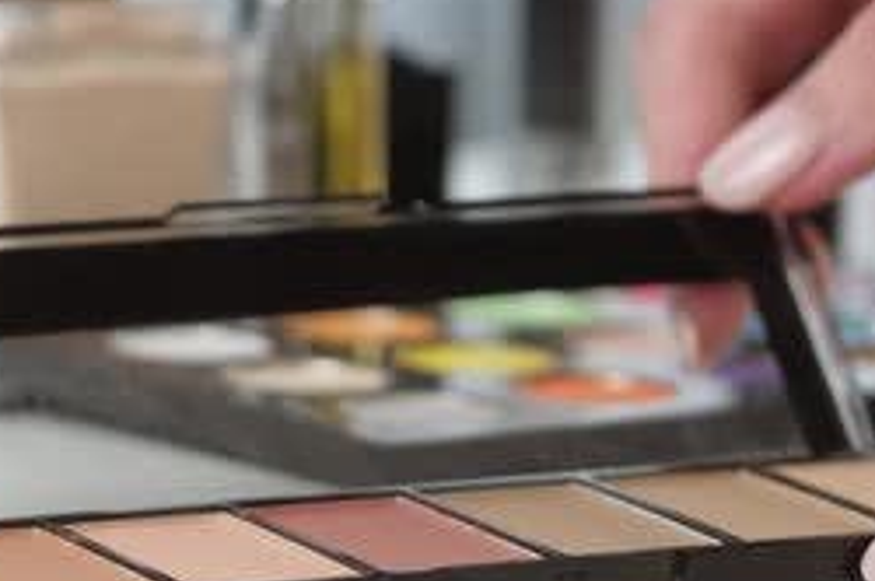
Distance from camera: which is greater, the palette mirror or the spot at pixel column 351, row 75?

the spot at pixel column 351, row 75

camera to the beige powder pan @ column 19, row 568 distance pls

I'd estimate 0.529 m.

What's nearer the camera in this picture, the spot at pixel column 698, row 243 or the spot at pixel column 330, row 92?

The spot at pixel column 698, row 243, by the look of it.

How far is the palette mirror @ column 292, row 404 to the beige powder pan @ column 19, row 568?

Somewhere around 0.090 m.

